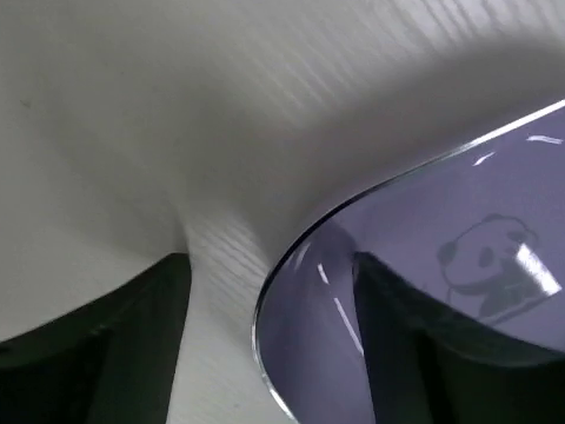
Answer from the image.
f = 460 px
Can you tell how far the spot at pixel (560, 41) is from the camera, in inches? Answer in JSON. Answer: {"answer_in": 5.0}
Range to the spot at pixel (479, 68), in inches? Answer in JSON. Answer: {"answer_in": 5.1}
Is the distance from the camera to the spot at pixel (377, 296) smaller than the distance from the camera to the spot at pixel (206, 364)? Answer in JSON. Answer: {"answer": true}
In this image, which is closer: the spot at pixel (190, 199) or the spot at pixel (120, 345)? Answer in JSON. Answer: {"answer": "spot at pixel (120, 345)"}
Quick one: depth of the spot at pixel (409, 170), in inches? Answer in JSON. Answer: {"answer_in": 5.6}
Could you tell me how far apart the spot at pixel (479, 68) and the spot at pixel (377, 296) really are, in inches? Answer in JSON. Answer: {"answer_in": 2.8}
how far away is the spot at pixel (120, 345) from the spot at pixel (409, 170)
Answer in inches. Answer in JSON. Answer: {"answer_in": 3.8}
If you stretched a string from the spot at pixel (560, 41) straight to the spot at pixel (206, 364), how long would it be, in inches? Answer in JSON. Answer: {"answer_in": 6.2}
